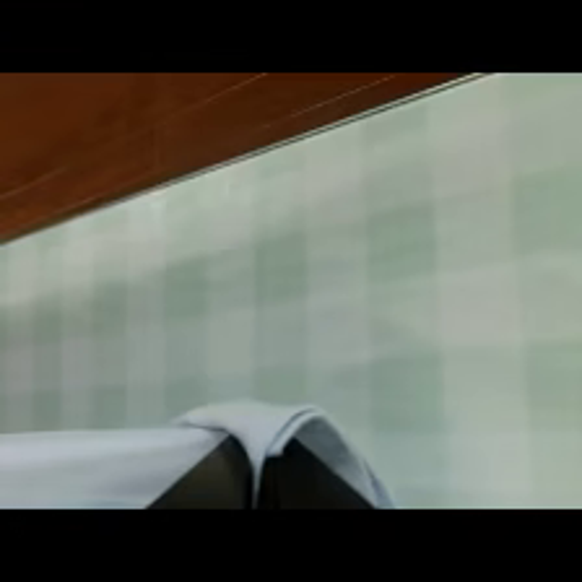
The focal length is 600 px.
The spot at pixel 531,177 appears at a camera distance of 287 millimetres.
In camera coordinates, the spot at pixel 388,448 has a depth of 314 millimetres.
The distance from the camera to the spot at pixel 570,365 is 269 millimetres.
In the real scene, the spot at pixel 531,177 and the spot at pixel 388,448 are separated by 152 millimetres, point to point.
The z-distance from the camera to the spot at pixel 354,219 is 340 millimetres.
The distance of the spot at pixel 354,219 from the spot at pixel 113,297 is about 204 millimetres.
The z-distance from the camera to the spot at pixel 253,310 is 376 millimetres.
